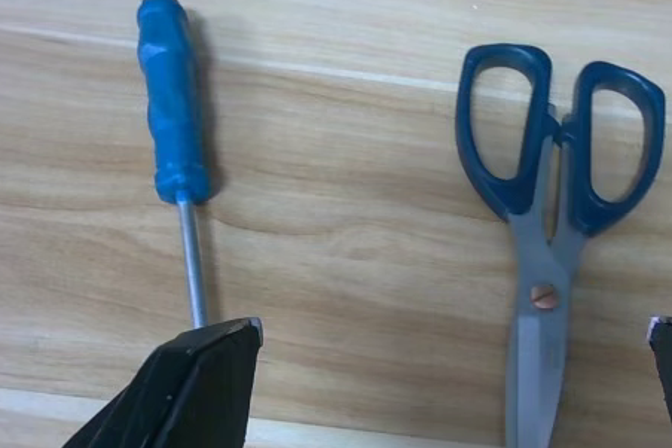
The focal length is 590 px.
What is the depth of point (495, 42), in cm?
23.6
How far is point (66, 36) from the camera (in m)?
0.226
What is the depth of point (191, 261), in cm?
19.2
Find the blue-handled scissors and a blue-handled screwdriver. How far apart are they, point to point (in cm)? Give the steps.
Blue-handled scissors: at (541, 329), depth ~ 19.1 cm
Blue-handled screwdriver: at (171, 107), depth ~ 19.9 cm
Offset in the image plane ~ 14.5 cm
Depth offset = 19.9 - 19.1 = 0.8 cm
Total distance = sqrt(offset in the image plane**2 + depth offset**2) = sqrt(14.5**2 + 0.8**2) = 14.5 cm
